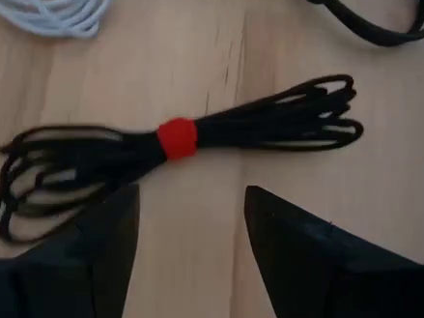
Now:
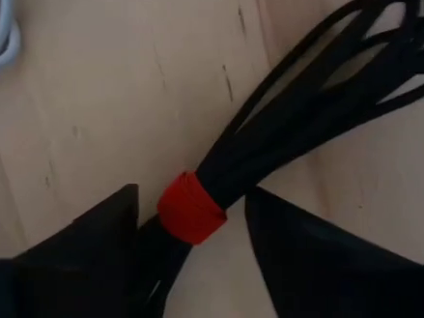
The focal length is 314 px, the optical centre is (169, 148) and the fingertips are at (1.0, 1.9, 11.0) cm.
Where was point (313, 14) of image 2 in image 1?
[267, 89]
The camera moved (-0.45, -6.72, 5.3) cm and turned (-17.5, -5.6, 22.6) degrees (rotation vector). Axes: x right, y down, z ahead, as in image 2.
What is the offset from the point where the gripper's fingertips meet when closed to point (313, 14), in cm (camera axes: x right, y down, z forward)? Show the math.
Match in image 1: (267, 89)
Lens distortion: small
With the camera's turn undone = (267, 89) rotated by (17.5, 5.6, -22.6) degrees = (260, -70)
Shift in y = -70 - 14 = -84 px
Pixels from centre = -70 - 148 = -218 px
Depth = (focal length * move down - pixels from centre * move ahead) / shift = (314 * (-6.72) - (-218) * 5.3) / (-84) = (-2110.08 - (-1155.4)) / (-84) = -954.68 / (-84) = 11.4 cm
Right of the camera = (x - centre x) * depth / focal length = (313 - 169) * 11.4 / 314 = 5.2 cm
Down from the camera = (y - centre y) * depth / focal length = (14 - 148) * 11.4 / 314 = -4.9 cm
From the fingertips = (right, down, depth) - fingertips = (5.2, -4.9, 11.4) - (1.0, 1.9, 11.0) = (4.2, -6.8, 0.4) cm
Between the fingers? no
